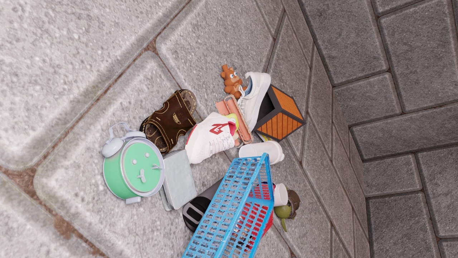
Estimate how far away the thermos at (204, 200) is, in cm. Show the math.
Opposite edges: (224, 176), (193, 232)
Real size across the line of sight ≈ 17.7 cm
Size in the image = √((224 − 193)² + (232 − 176)²) = 64 px
Focal length ≈ 330 px
Distance = focal length × real size ÷ size in the image = 330 × 17.7 ÷ 64 = 91.3 cm
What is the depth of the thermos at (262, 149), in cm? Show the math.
Opposite edges: (239, 157), (282, 150)
Real size across the line of sight ≈ 16.4 cm
Size in the image = √((282 − 239)² + (157 − 150)²) = 44 px
Distance = focal length × real size ÷ size in the image = 330 × 16.4 ÷ 44 = 123.0 cm
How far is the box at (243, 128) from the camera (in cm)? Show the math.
Opposite edges: (225, 96), (249, 143)
Real size across the line of sight ≈ 17.8 cm
Size in the image = √((249 − 225)² + (143 − 96)²) = 53 px
Distance = focal length × real size ÷ size in the image = 330 × 17.8 ÷ 53 = 110.8 cm
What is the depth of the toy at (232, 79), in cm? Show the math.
Opposite edges: (229, 67), (237, 99)
Real size across the line of sight ≈ 11.9 cm
Size in the image = √((237 − 229)² + (99 − 67)²) = 33 px
Distance = focal length × real size ÷ size in the image = 330 × 11.9 ÷ 33 = 119.0 cm
